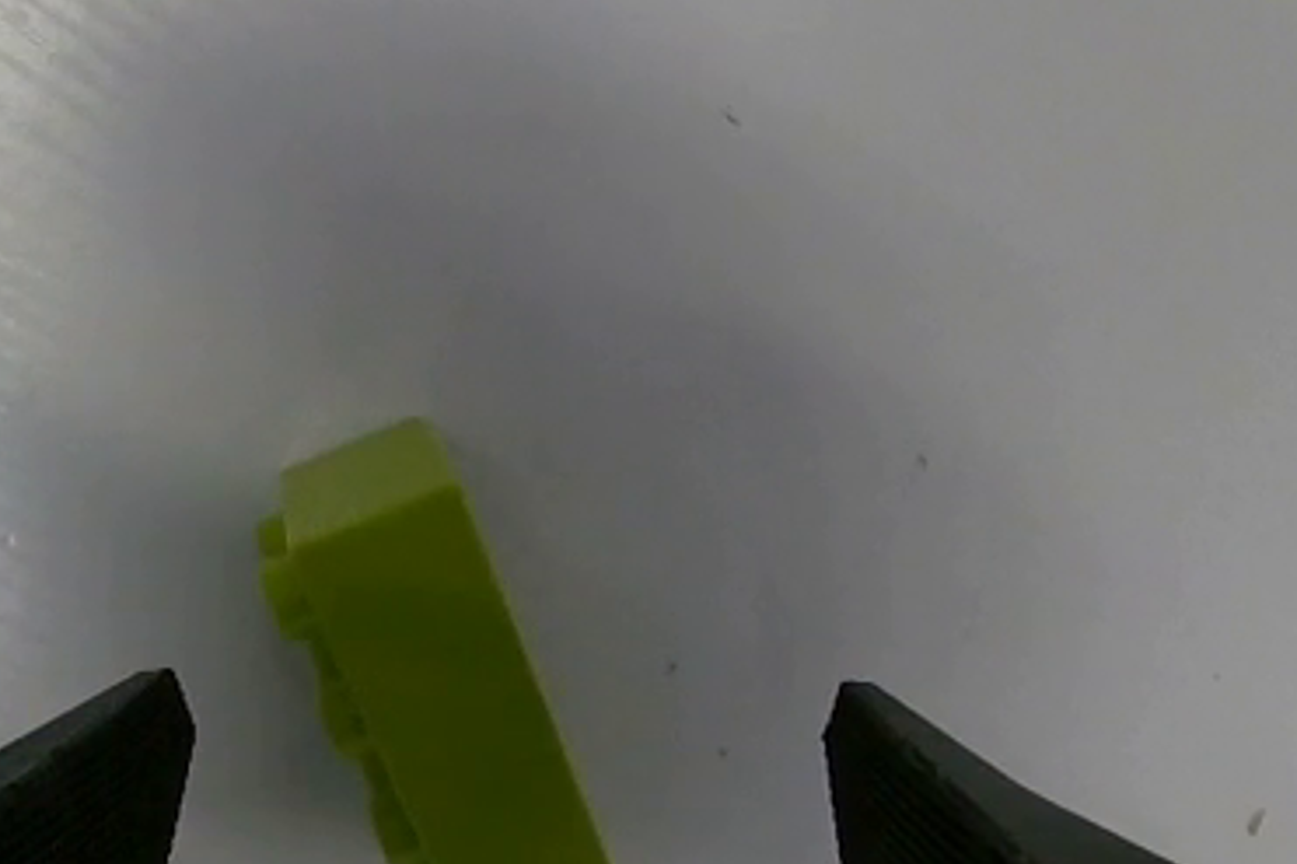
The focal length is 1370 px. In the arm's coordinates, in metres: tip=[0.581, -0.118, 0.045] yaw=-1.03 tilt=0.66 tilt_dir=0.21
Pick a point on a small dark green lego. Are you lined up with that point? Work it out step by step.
Small dark green lego: pixel (375, 564)
Spot straight below the gripper: (499, 699)
Offset right in the picture ~ -0.013 m
Offset up in the picture ~ 0.017 m
Picture right, in the arm's axes = (cos(yaw), sin(yaw)) = (cos(-1.03), sin(-1.03)) = (0.515, -0.857)
Picture up, in the arm's axes = (-sin(yaw), cos(yaw)) = (0.857, 0.515)
Move = offset right * picture right + offset up * picture up = -0.013 * (0.515, -0.857) + 0.017 * (0.857, 0.515) = (0.008, 0.020) m
Goal = tip + move = (0.581, -0.118) + (0.008, 0.020) = (0.589, -0.098) m
Distance to move = sqrt(0.008**2 + 0.020**2) = 0.022 m
Lined up (within 0.02 m)? 0.022 >= 0.02, so no
